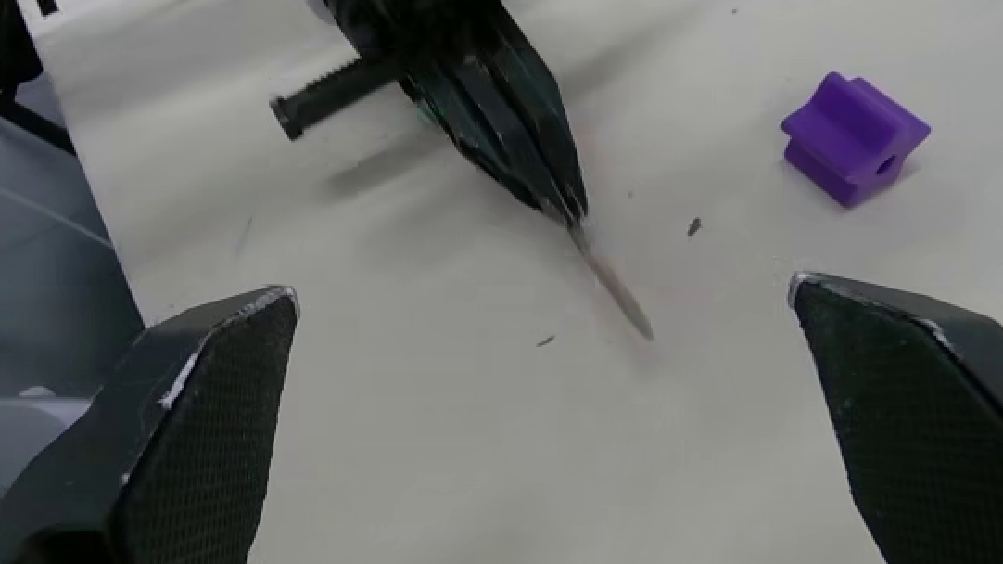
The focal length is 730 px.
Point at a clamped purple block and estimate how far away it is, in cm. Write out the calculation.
Position in the image: (853, 136)
Edges: (807, 106), (897, 174)
Size in the image = √((897 - 807)² + (174 - 106)²) = 113 px
Actual size ≈ 3.5 cm
Distance from the camera = focal length × actual size / size in the image = 730 × 3.5 / 113 = 22.6 cm
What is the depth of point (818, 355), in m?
0.099
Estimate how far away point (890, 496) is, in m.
0.081
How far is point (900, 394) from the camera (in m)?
0.078
